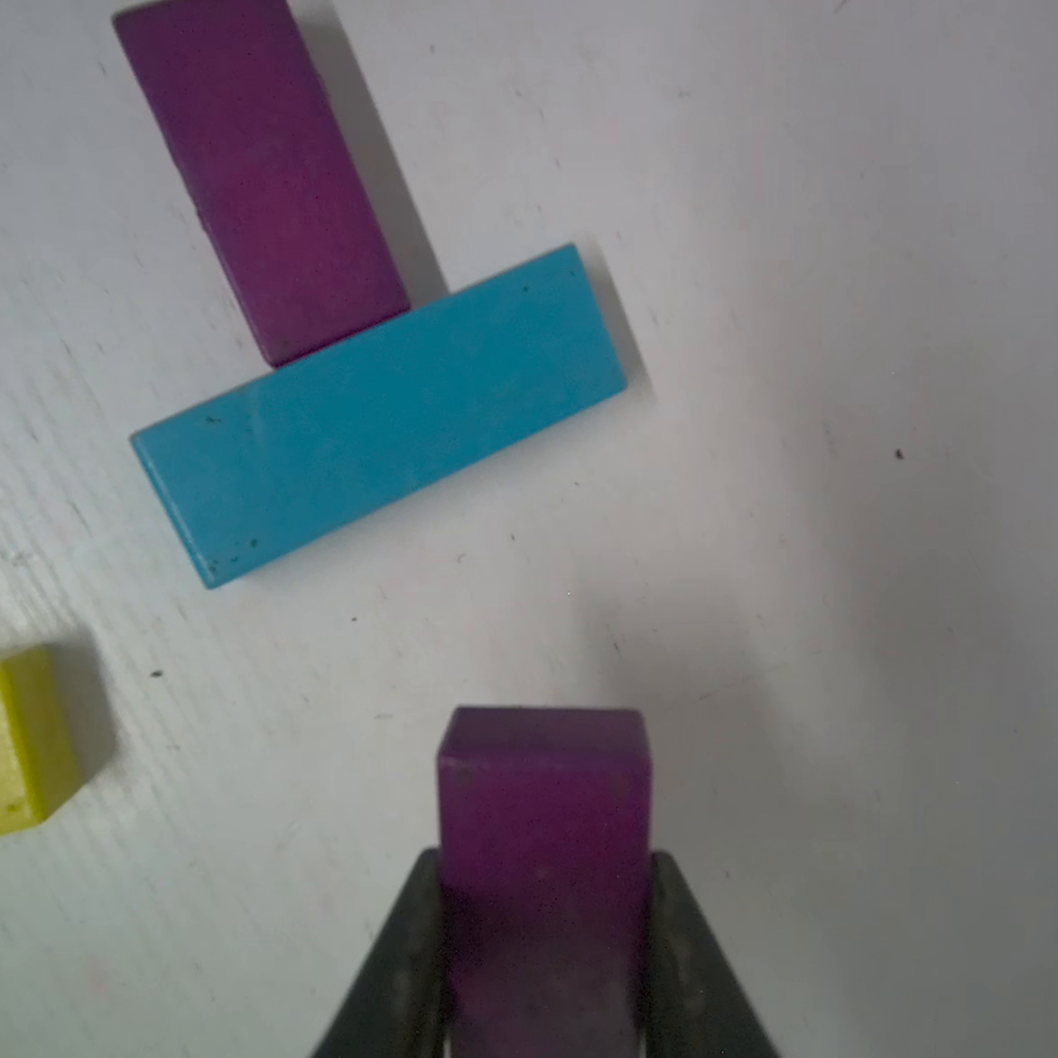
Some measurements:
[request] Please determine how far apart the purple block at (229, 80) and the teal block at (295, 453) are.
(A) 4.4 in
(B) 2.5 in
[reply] B
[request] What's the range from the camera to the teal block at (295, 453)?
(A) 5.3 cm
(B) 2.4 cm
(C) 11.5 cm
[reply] C
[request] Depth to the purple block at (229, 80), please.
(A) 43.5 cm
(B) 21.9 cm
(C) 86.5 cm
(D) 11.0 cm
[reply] D
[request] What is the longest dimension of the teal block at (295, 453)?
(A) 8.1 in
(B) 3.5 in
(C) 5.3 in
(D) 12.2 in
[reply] B
